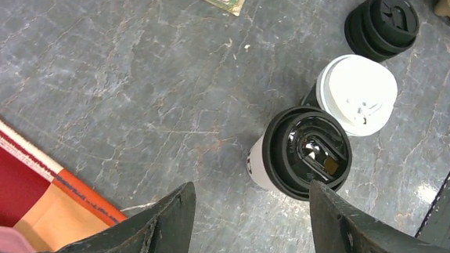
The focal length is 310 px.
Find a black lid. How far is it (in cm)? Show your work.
Pixel: (307, 148)
Opposite edges: (264, 165), (347, 137)
Apparent size = √((347 − 264)² + (165 − 137)²) = 88 px
Actual size ≈ 8.2 cm
Depth = focal length × actual size / apparent size = 310 × 8.2 / 88 = 28.9 cm
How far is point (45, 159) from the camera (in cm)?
30.4
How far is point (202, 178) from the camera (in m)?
0.362
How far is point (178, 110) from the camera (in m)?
0.366
